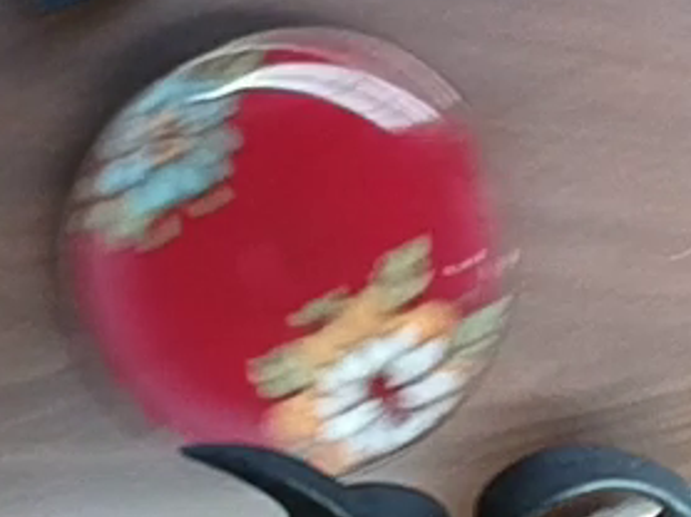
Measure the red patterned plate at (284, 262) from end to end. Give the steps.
Physical size ~ 15.6 cm
Edges: (219, 49), (351, 468)
Apparent size = sqrt((351 - 219)**2 + (468 - 49)**2) = 439 px
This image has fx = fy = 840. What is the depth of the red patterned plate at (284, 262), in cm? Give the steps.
Distance = focal length * physical size / apparent size = 840 * 15.6 / 439 = 29.8 cm
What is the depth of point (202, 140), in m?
0.293
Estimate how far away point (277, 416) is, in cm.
28.2
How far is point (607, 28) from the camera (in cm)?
36.6
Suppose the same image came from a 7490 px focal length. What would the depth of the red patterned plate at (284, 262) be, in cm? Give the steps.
Distance = focal length * physical size / apparent size = 7490 * 15.6 / 439 = 266.2 cm
